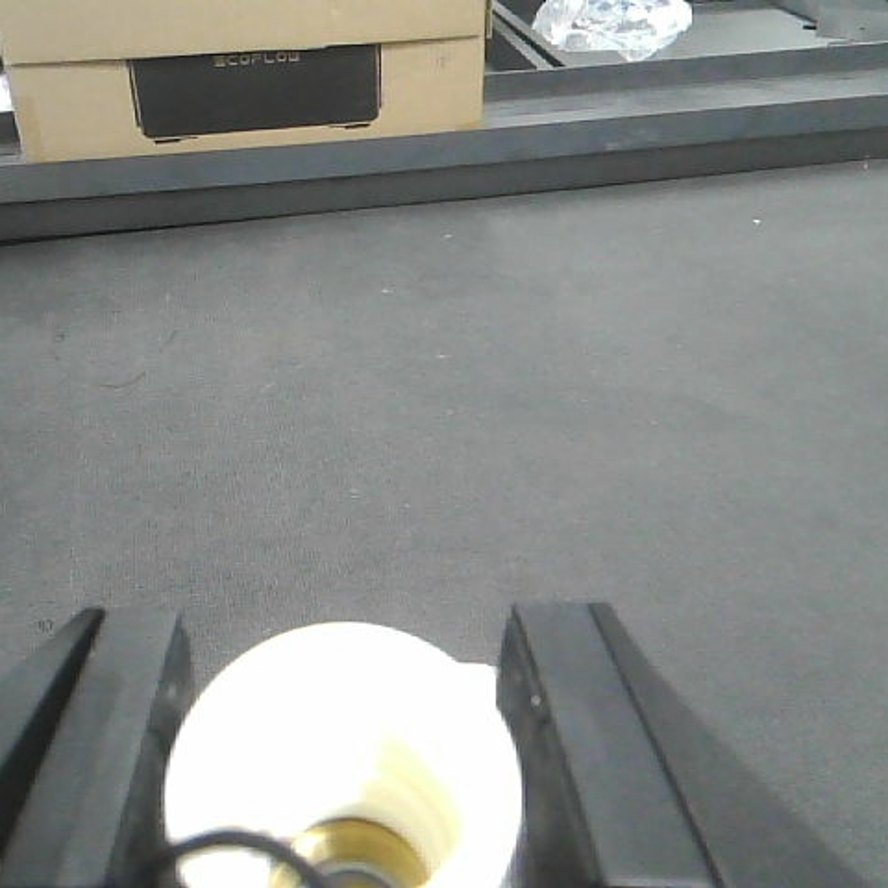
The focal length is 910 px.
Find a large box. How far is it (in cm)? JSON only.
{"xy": [115, 78], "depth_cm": 88.8}
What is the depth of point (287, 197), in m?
0.969
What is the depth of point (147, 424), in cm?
69.6
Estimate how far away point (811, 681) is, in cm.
49.5
